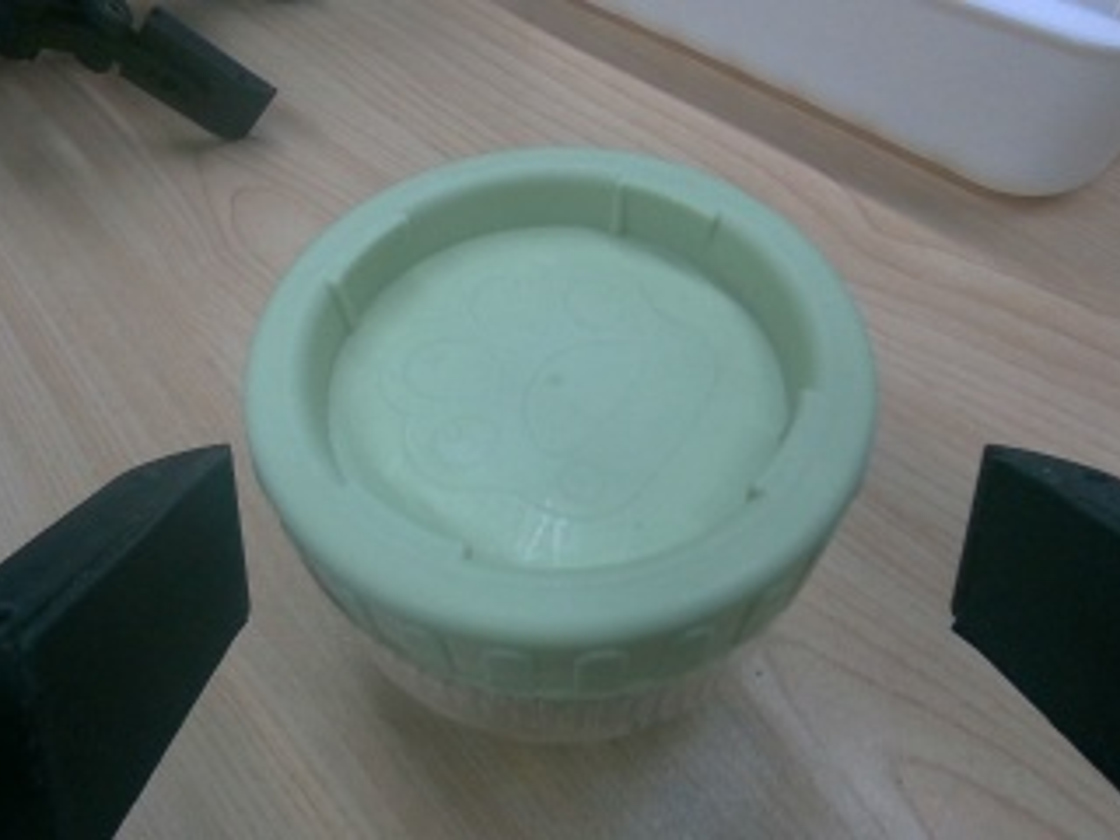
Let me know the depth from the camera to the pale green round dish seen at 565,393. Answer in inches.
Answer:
4.1 in
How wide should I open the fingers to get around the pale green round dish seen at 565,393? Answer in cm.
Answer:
7.6 cm
